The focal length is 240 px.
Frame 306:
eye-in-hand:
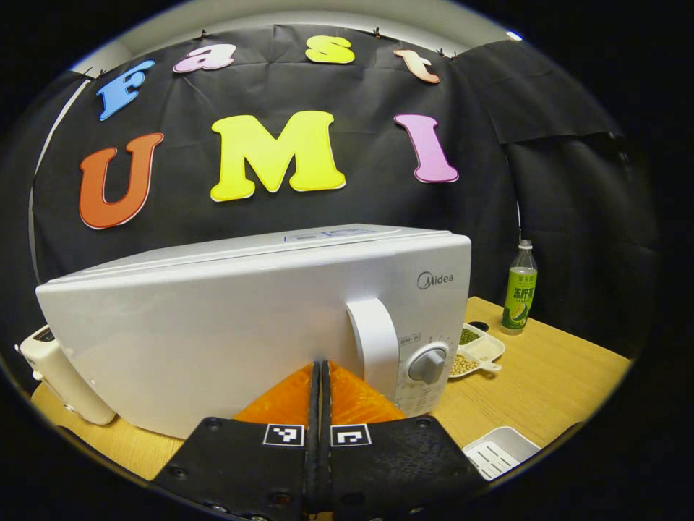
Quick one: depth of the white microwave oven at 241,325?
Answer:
12.1 centimetres.
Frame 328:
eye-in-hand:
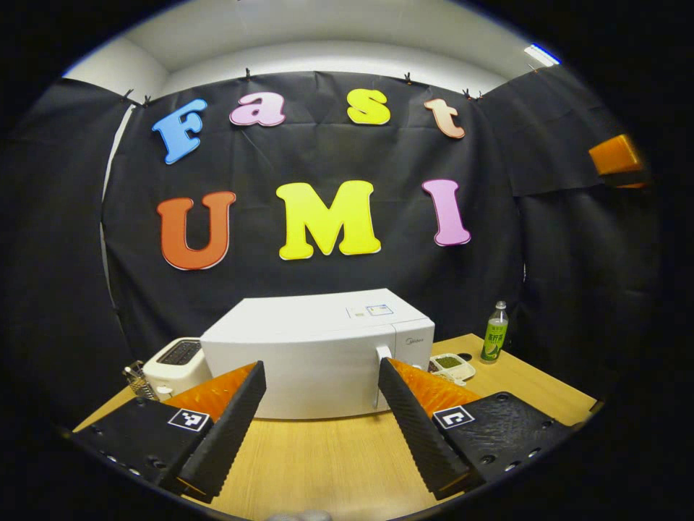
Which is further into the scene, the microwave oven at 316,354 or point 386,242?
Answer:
Point 386,242.
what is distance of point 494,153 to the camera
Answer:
83.1 centimetres.
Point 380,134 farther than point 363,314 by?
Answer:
38.8 centimetres.
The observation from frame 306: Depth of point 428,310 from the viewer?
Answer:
15.5 centimetres.
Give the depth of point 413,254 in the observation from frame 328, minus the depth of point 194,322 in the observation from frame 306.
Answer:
73.0 centimetres.
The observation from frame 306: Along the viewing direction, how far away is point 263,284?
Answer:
12.1 centimetres.
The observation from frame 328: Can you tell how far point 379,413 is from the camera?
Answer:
39.6 centimetres.
